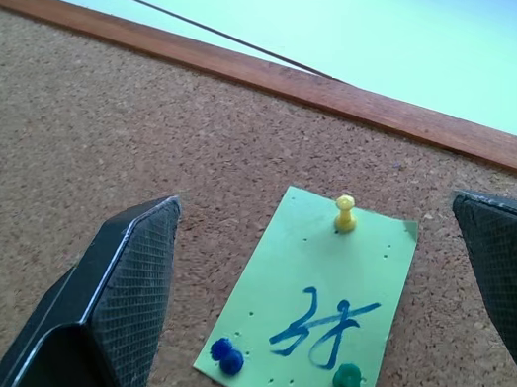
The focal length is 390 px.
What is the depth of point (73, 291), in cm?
6.1
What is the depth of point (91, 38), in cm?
20.9
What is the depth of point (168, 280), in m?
0.09
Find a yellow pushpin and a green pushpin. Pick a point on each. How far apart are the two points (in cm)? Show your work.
Yellow pushpin: pixel (345, 212), depth: about 13.9 cm
Green pushpin: pixel (347, 380), depth: about 11.2 cm
Difference across the image: about 4.7 cm
Depth difference = 13.9 - 11.2 = 2.7 cm
Distance = sqrt(difference across the image^2 + depth difference^2) = sqrt(4.7^2 + 2.7^2) = 5.4 cm
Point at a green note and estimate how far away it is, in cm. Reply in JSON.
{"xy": [308, 327], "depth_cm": 12.3}
